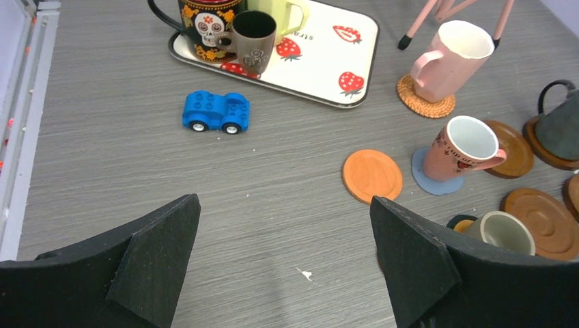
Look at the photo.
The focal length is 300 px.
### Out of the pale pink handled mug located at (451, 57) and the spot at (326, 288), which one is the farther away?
pale pink handled mug located at (451, 57)

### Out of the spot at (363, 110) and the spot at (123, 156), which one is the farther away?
spot at (363, 110)

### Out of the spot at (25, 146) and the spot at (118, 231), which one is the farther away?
spot at (25, 146)

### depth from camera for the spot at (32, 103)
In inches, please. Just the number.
17.5

